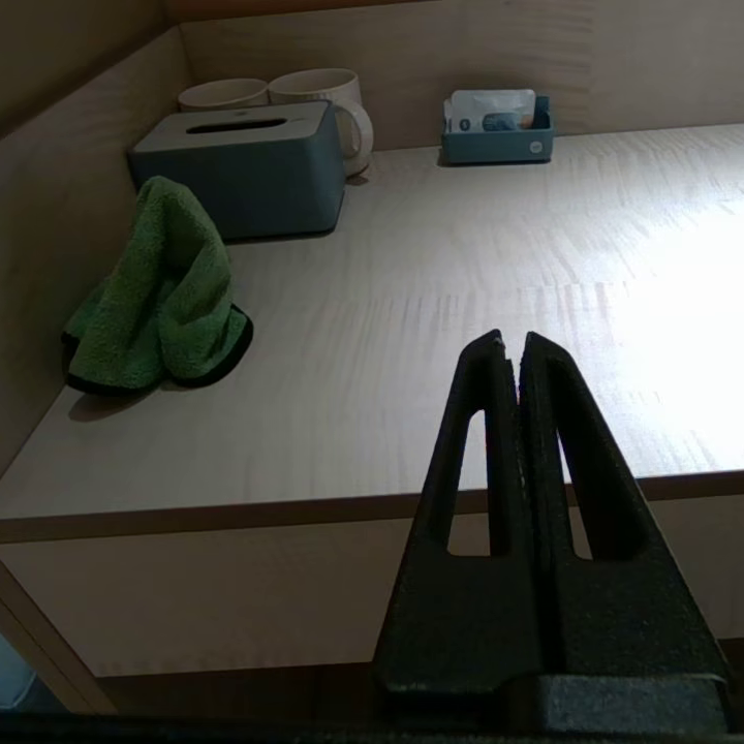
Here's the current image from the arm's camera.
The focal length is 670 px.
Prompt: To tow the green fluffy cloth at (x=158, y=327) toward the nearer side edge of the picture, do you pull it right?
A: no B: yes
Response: A: no

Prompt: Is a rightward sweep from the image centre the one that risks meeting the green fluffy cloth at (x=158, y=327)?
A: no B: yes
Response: A: no

